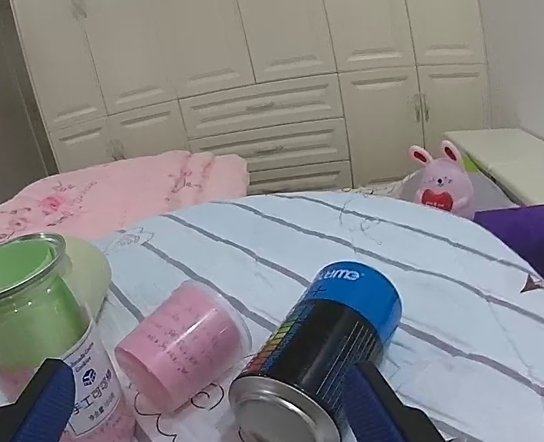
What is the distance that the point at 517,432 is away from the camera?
0.182 metres

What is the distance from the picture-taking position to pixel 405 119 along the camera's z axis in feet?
6.552

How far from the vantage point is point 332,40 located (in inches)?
73.61

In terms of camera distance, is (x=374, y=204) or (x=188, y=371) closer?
(x=188, y=371)

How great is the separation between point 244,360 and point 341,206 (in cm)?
26.7

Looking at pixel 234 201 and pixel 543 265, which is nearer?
pixel 234 201

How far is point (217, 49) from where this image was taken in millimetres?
1911

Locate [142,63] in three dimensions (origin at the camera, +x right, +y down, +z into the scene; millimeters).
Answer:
(-628, -811, 1948)

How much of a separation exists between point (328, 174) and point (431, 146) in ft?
1.860

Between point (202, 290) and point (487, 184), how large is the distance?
1.192 meters

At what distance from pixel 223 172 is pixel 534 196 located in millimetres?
1059

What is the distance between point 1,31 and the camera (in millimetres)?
2843

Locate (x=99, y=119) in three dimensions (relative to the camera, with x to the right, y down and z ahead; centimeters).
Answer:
(-90.5, -56.4, 207.1)

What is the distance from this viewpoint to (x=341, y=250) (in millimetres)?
403

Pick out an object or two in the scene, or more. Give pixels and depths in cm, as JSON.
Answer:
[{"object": "cup", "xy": [41, 346], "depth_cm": 16.7}]

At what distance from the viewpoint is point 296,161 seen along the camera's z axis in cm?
212.1

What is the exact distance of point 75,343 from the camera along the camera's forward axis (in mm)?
183

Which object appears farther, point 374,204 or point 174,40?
point 174,40
